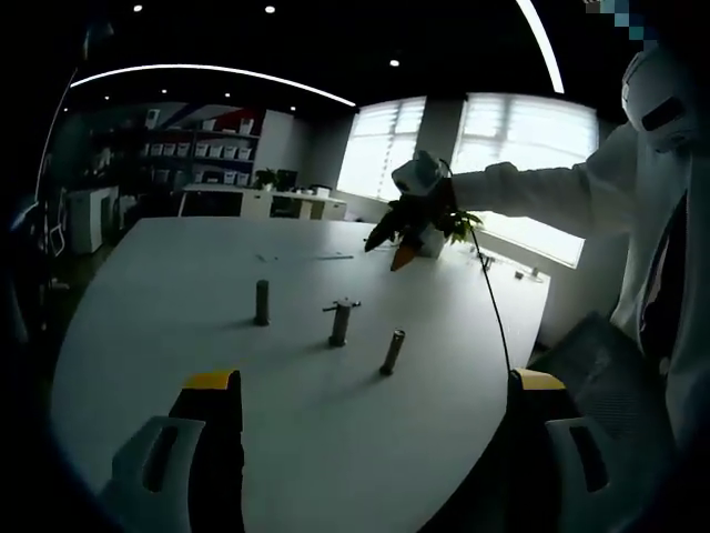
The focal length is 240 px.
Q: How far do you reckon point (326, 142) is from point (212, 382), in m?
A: 5.665m
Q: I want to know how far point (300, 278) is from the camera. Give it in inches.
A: 19.7in
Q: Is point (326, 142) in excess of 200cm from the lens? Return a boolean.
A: True
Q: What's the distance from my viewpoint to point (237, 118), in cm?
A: 390.8cm
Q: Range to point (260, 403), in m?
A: 0.191m
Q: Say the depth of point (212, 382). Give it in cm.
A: 7.6cm
